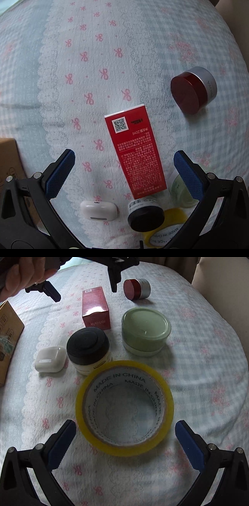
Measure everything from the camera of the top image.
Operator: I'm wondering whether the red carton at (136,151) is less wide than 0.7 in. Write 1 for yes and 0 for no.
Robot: 0
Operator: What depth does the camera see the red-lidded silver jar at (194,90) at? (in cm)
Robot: 10.9 cm or so.
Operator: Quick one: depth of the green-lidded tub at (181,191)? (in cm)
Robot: 11.6 cm, roughly.
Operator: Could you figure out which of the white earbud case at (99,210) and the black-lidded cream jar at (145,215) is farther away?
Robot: The white earbud case is deeper.
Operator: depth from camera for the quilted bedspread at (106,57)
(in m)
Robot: Roughly 0.143 m.
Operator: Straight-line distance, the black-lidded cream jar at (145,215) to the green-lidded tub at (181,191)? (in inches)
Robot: approx 2.2 in
